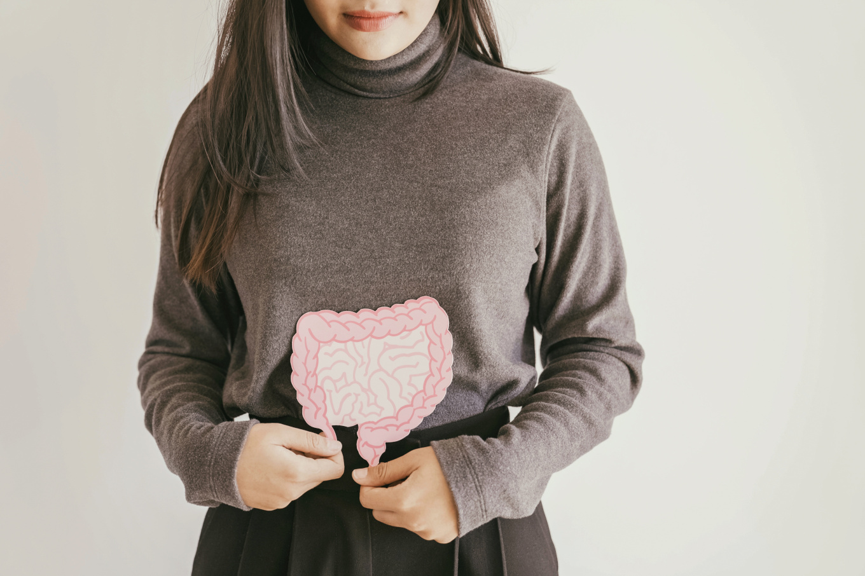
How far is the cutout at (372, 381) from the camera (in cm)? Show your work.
Endpoints: (370, 309), (370, 465)
Physical size ≈ 14.4 cm
Apparent size = 465 - 309 = 156 px
Focal length ≈ 1130 px
Depth = focal length · physical size / apparent size = 1130 · 14.4 / 156 = 104.3 cm
